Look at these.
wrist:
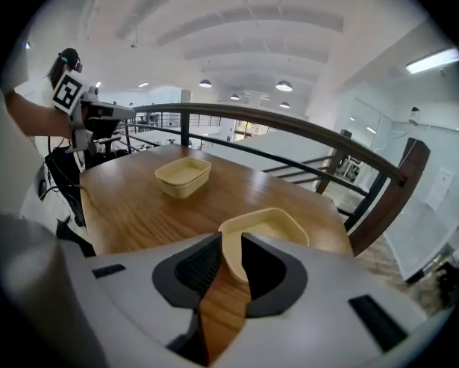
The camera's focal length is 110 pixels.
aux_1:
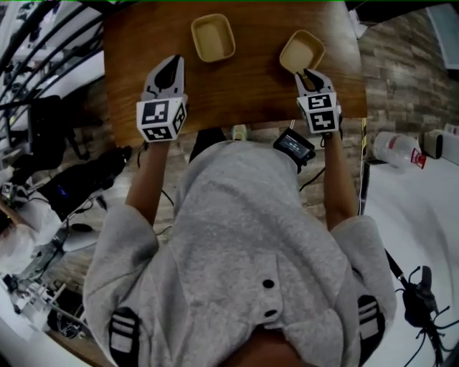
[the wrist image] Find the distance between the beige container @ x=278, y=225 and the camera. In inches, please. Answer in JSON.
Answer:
{"answer_in": 9.9}
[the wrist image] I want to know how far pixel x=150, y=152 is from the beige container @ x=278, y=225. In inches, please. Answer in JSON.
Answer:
{"answer_in": 26.9}
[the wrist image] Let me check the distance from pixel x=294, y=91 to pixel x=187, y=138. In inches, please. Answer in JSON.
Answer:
{"answer_in": 241.0}
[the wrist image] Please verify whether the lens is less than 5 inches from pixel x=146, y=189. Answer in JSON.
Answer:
{"answer": false}
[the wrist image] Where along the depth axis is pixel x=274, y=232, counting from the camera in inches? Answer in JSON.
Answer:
{"answer_in": 9.4}
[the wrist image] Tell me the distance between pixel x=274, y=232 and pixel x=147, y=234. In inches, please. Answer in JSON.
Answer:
{"answer_in": 10.9}
